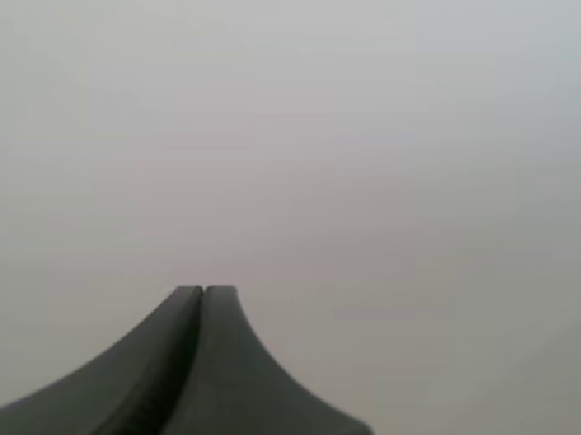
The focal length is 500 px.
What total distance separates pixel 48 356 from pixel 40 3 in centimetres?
33.6

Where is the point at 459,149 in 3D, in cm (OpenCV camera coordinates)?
(15.9, -6.5, 47.3)

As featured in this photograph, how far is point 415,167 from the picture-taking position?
47.2 cm

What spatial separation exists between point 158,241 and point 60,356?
155mm

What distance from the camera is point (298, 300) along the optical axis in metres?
0.49

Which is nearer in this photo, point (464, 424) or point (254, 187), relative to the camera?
point (254, 187)

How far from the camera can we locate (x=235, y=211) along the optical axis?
1.529 feet

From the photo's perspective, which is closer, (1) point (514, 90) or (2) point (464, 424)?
(1) point (514, 90)

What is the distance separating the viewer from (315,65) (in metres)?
0.45

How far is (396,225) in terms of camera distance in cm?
48.2

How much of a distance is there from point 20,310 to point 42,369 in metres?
0.06

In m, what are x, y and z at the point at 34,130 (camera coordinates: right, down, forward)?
(-0.237, -0.081, 0.440)

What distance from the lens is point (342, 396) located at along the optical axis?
20.14 inches

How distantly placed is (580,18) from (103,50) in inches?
17.28

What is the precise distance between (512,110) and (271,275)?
276mm

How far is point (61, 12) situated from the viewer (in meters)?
0.42

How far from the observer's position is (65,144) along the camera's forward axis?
0.44 meters

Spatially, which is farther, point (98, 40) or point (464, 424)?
point (464, 424)

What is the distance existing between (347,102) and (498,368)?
1.016ft

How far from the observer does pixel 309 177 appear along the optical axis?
46.6cm

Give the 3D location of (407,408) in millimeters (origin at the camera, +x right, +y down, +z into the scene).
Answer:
(118, 195, 520)
